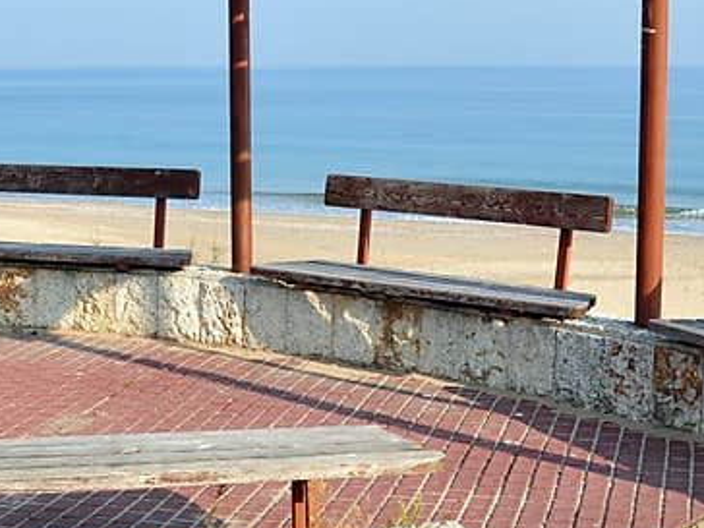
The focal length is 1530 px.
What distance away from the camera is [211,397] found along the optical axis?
8.00 metres

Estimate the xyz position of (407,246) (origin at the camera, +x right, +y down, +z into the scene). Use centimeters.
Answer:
(83, -26, 2324)

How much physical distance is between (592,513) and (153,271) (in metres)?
4.23

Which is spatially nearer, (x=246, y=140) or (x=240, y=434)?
(x=240, y=434)

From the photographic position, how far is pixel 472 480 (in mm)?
6537

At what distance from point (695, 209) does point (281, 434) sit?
1050 inches

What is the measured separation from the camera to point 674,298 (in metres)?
17.3

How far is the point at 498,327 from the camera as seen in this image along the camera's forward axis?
26.7ft

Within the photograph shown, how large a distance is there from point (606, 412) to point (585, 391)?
6.5 inches

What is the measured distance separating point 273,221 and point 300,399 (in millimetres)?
20258

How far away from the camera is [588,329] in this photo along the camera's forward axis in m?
7.75

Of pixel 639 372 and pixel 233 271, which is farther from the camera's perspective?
pixel 233 271

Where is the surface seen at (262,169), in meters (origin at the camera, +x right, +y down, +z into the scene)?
(-2.47, -2.59, 41.98)

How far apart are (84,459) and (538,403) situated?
3371 millimetres

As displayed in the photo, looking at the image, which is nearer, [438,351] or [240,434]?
[240,434]

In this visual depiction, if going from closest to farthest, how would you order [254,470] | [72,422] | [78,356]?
[254,470] → [72,422] → [78,356]

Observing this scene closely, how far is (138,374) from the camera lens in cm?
860

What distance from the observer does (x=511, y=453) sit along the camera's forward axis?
275 inches

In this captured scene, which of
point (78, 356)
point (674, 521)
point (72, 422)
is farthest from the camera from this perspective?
point (78, 356)

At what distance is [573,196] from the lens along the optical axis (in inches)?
332

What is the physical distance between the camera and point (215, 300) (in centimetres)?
937

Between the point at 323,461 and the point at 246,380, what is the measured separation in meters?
3.36

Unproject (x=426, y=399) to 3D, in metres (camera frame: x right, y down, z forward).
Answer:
(0.39, 0.71, 7.97)
